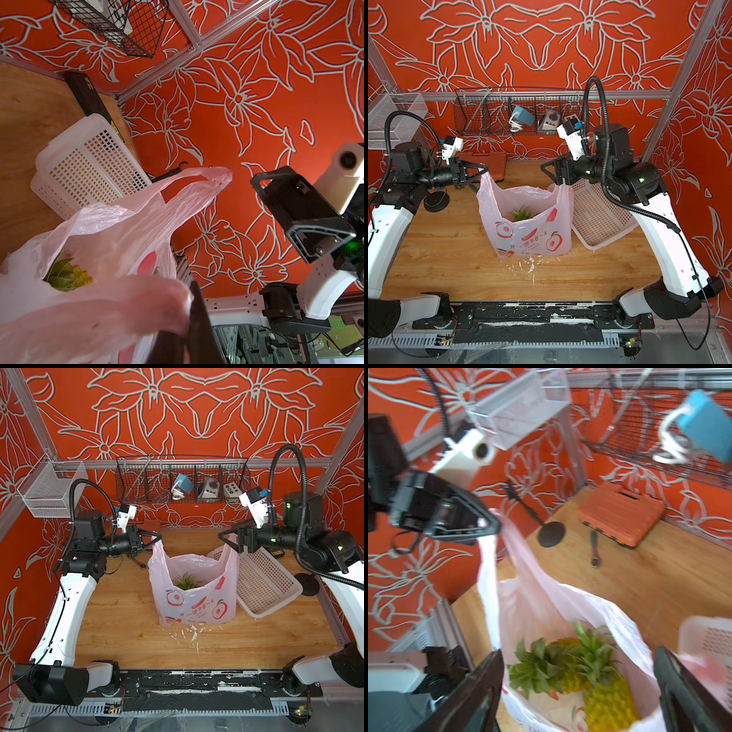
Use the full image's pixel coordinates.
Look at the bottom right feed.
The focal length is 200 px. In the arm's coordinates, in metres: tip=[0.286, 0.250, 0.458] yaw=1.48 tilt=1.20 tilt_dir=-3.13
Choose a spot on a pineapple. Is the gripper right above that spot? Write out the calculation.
Pineapple: at (594, 677)
Where the gripper would land: (638, 722)
Offset right in the picture ≈ -0.056 m
Offset up in the picture ≈ 0.051 m
Picture right, in the arm's axes = (cos(yaw), sin(yaw)) = (cos(1.48), sin(1.48)) = (0.091, 0.996)
Picture up, in the arm's axes = (-sin(yaw), cos(yaw)) = (-0.996, 0.091)
Move = offset right × picture right + offset up × picture up = -0.056 × (0.091, 0.996) + 0.051 × (-0.996, 0.091) = (-0.056, -0.051) m
Target = tip + move = (0.286, 0.250) + (-0.056, -0.051) = (0.230, 0.199) m
Length of the move = √((-0.056)² + (-0.051)²) = 0.076 m
Lined up (within 0.02 m)? 0.076 ≥ 0.02, so no
